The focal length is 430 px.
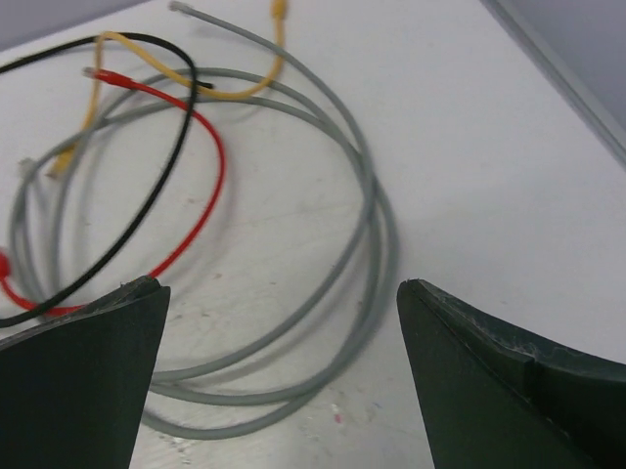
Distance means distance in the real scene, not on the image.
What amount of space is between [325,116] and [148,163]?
6.39 inches

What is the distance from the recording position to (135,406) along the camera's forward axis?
11.8cm

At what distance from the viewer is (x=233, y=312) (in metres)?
0.302

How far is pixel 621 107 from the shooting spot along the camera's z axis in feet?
1.192

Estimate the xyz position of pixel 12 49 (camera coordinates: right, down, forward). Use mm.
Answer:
(-347, -214, 465)

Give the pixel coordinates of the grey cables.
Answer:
(367,244)

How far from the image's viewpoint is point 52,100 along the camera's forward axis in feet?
1.385

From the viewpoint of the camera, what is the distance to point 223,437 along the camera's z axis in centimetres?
26.4

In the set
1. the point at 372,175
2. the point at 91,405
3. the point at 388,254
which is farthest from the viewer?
the point at 372,175

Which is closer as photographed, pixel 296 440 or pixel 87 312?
pixel 87 312

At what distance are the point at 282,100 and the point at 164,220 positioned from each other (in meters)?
0.152

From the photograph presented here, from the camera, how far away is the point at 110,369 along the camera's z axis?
100 millimetres

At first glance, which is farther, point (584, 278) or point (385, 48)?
point (385, 48)

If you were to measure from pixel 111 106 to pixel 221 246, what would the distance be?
20.1 centimetres

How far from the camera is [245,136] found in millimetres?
373

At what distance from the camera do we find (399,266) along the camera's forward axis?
0.306m

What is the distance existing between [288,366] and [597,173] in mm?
266

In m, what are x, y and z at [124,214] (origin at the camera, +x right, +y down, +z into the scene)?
(-0.159, -0.017, 0.349)
